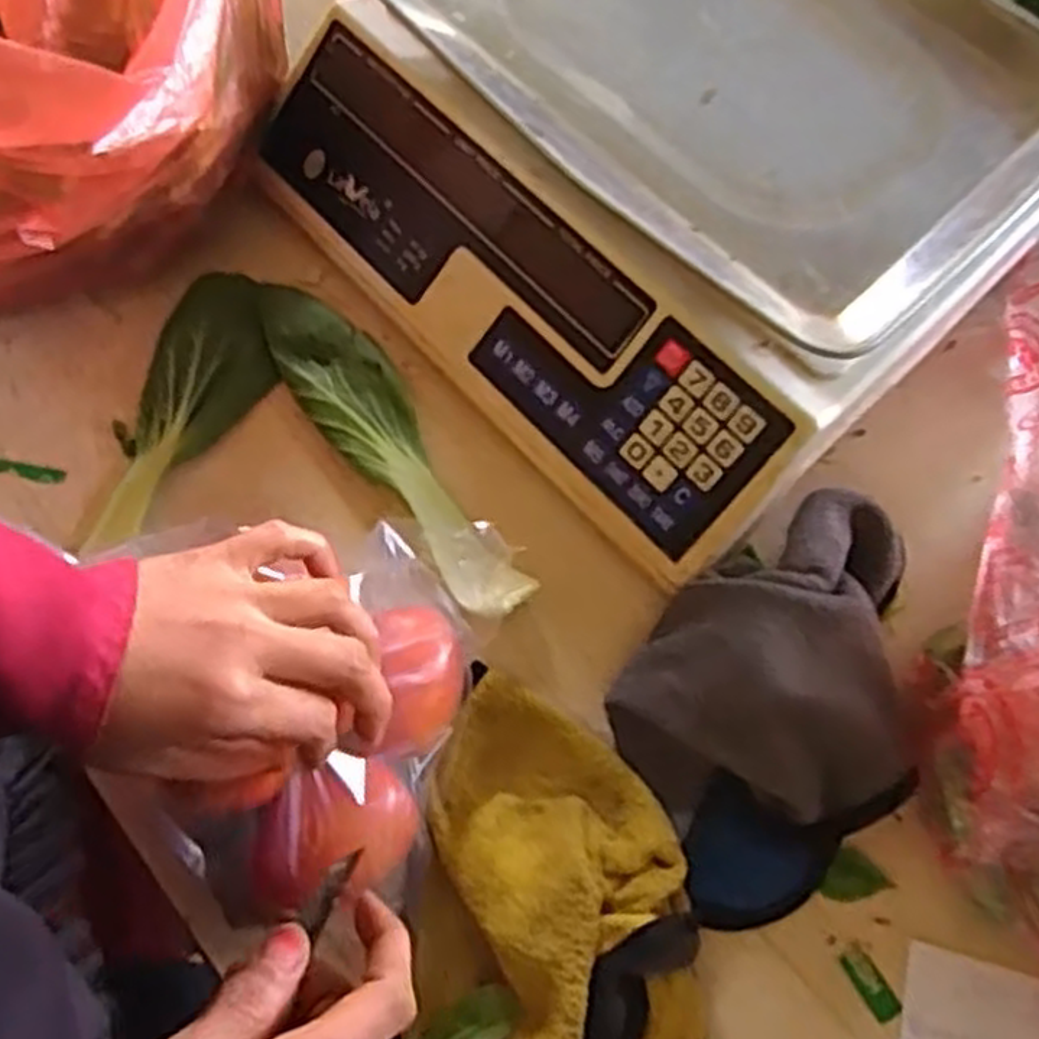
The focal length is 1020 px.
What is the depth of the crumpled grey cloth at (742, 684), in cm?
44.7
